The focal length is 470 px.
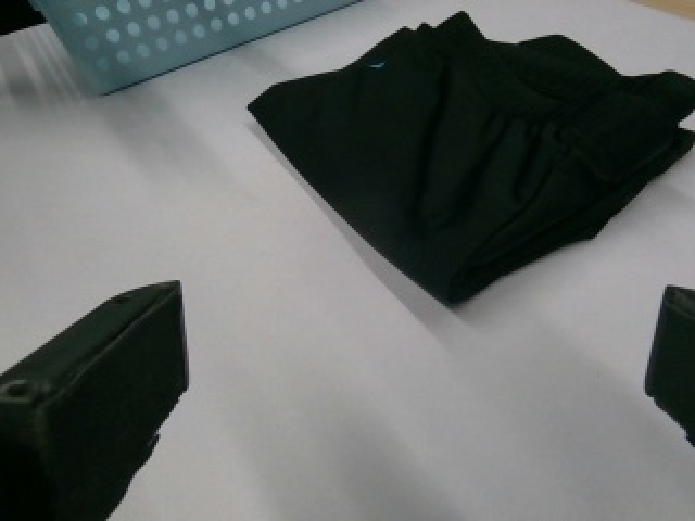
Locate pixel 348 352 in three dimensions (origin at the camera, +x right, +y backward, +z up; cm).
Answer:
(0.1, -19.3, -3.8)

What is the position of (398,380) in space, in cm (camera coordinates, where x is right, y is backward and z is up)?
(2.0, -18.2, -4.7)

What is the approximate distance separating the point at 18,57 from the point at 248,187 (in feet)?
1.034

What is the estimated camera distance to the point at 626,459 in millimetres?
152

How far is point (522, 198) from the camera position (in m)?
0.196

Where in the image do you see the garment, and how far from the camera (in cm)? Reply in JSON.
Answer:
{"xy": [485, 140], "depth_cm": 24.5}

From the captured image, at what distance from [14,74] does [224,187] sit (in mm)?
275

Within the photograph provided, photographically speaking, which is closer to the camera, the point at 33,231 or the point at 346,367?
the point at 346,367

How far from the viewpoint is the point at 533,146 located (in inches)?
8.48

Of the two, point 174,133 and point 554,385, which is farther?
point 174,133

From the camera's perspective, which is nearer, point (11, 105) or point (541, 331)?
point (541, 331)

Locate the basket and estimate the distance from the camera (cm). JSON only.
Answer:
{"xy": [179, 33], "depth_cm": 36.2}

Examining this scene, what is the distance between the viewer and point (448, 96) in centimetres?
27.4

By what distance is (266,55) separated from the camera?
0.381 meters

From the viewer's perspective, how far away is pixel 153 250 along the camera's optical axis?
0.248 m

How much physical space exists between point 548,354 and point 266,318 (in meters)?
0.118

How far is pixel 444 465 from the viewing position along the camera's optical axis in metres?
0.159

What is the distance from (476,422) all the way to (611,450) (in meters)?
0.045

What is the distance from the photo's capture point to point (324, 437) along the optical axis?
0.171 metres
